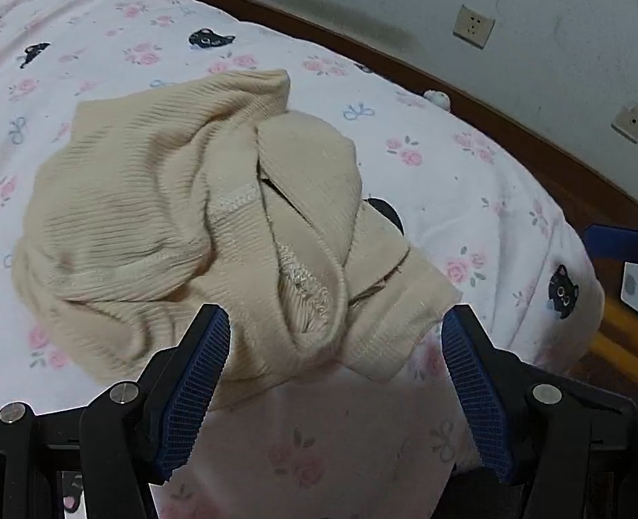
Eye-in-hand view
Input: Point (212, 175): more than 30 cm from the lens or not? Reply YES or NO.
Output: NO
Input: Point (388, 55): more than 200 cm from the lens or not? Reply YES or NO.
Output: NO
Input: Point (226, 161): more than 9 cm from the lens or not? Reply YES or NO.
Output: YES
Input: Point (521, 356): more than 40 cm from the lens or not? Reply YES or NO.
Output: NO
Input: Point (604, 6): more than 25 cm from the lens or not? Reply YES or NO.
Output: YES
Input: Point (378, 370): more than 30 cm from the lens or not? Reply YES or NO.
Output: NO
